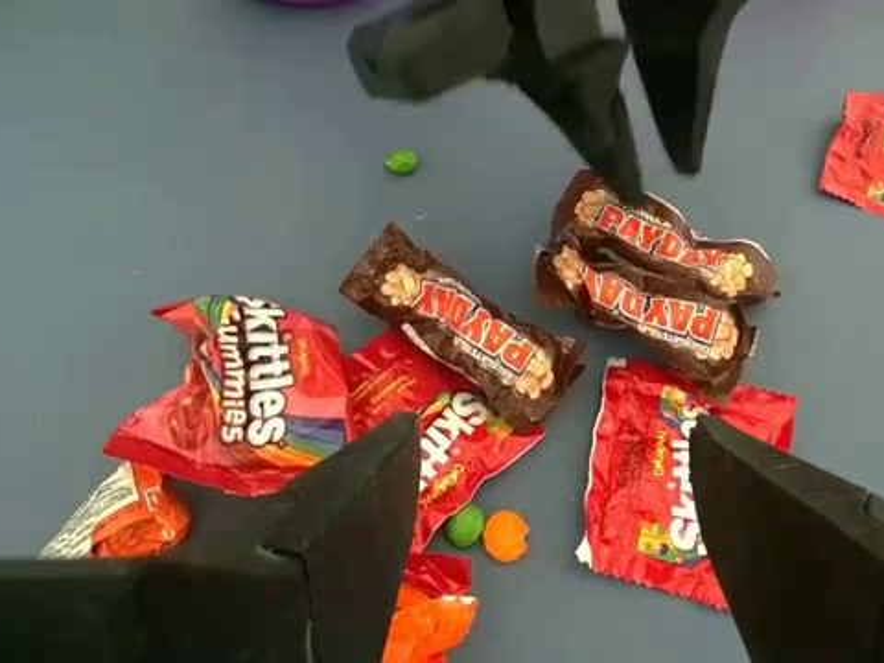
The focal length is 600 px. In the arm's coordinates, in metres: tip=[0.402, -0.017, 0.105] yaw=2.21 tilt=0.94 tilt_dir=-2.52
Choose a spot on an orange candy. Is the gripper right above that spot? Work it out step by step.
Orange candy: pixel (507, 527)
Going straight down, the gripper lands at: (528, 564)
Error right in the image ≈ -0.007 m
Error up in the image ≈ 0.010 m
Image right, in the arm's axes = (cos(yaw), sin(yaw)) = (cos(2.21), sin(2.21)) = (-0.597, 0.803)
Image up, in the arm's axes = (-sin(yaw), cos(yaw)) = (-0.803, -0.597)
Move = error right * image right + error up * image up = -0.007 * (-0.597, 0.803) + 0.010 * (-0.803, -0.597) = (-0.004, -0.012) m
New position = tip + move = (0.402, -0.017) + (-0.004, -0.012) = (0.398, -0.029) m
Distance to move = sqrt((-0.004)^2 + (-0.012)^2) = 0.013 m
Lined up (within 0.02 m)? 0.013 < 0.02, so yes
